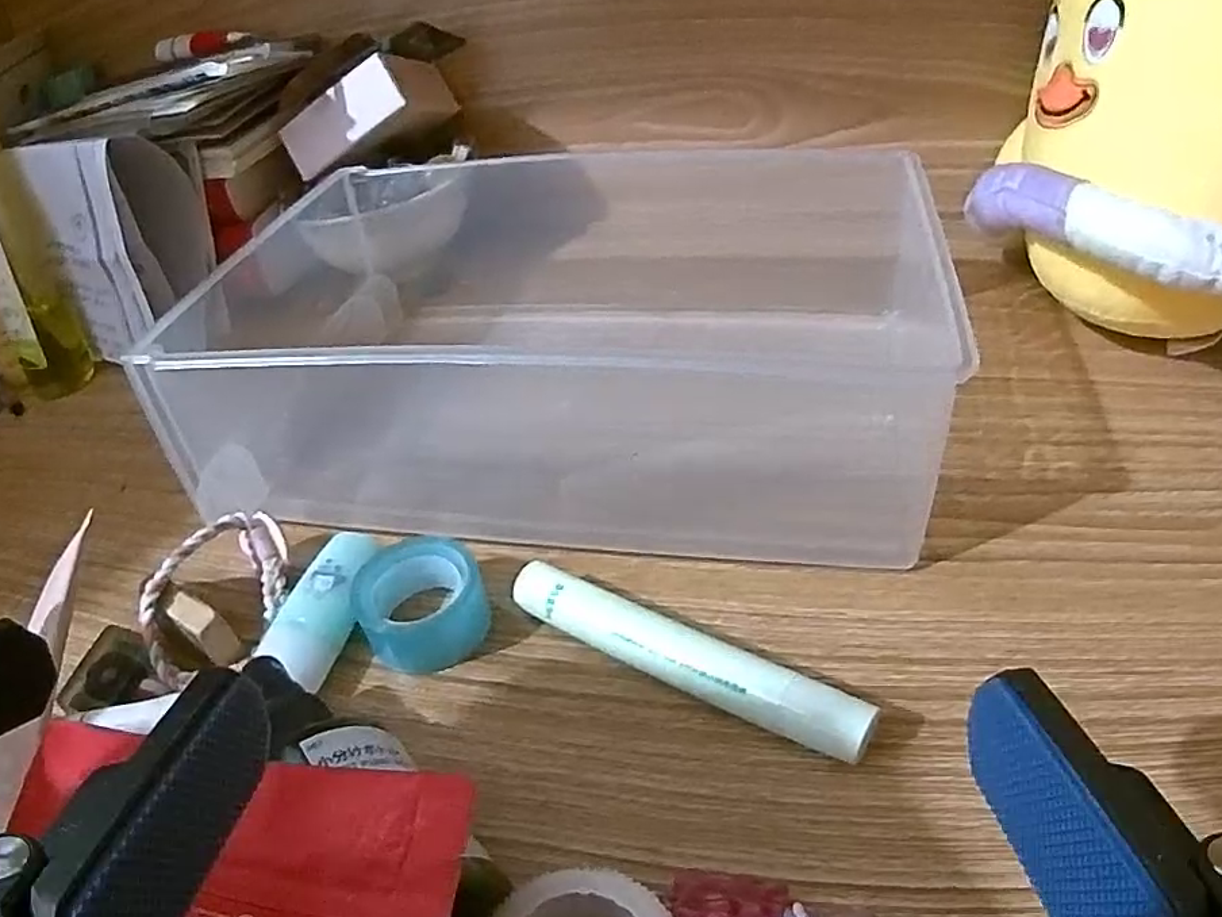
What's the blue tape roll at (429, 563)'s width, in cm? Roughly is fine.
I'd put it at 4 cm.
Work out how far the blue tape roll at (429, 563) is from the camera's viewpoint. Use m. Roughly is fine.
Somewhere near 0.25 m.
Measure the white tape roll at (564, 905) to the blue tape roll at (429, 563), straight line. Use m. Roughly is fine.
0.12 m
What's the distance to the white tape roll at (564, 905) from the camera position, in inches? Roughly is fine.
About 6 in from the camera.
